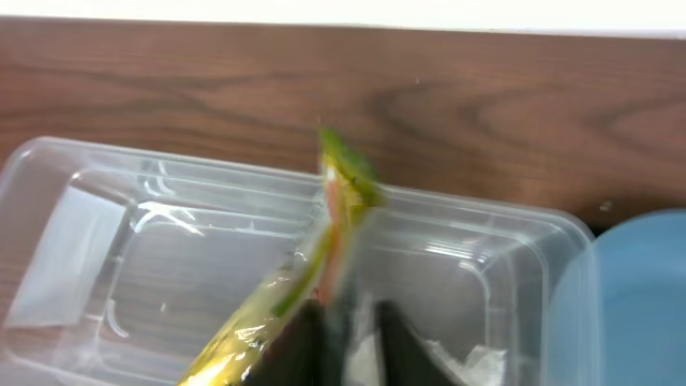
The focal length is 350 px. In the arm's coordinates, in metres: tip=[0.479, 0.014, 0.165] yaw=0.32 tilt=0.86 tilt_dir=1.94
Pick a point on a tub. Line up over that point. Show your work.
Tub: pixel (471, 214)
Spot straight below the gripper: (357, 332)
Offset right in the image ≈ 0.093 m
Offset up in the image ≈ 0.088 m
Image right, in the arm's axes = (cos(yaw), sin(yaw)) = (cos(0.32), sin(0.32)) = (0.949, 0.315)
Image up, in the arm's axes = (-sin(yaw), cos(yaw)) = (-0.315, 0.949)
Move = offset right * image right + offset up * image up = 0.093 * (0.949, 0.315) + 0.088 * (-0.315, 0.949) = (0.061, 0.113) m
Goal = tip + move = (0.479, 0.014) + (0.061, 0.113) = (0.540, 0.127) m
Length of the move = sqrt(0.061^2 + 0.113^2) = 0.128 m
Lined up to begin with (within 0.02 m)? 0.128 >= 0.02, so no
